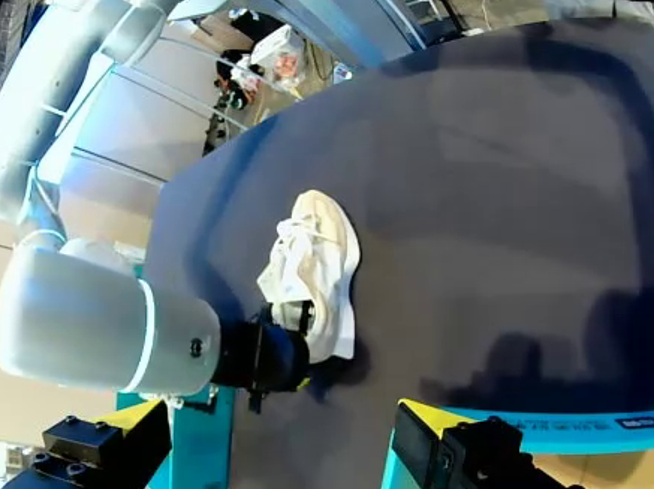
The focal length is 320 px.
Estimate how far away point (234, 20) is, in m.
1.943
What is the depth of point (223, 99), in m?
2.563
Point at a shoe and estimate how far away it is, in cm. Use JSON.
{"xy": [313, 256], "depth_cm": 42.9}
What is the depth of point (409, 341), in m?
0.401
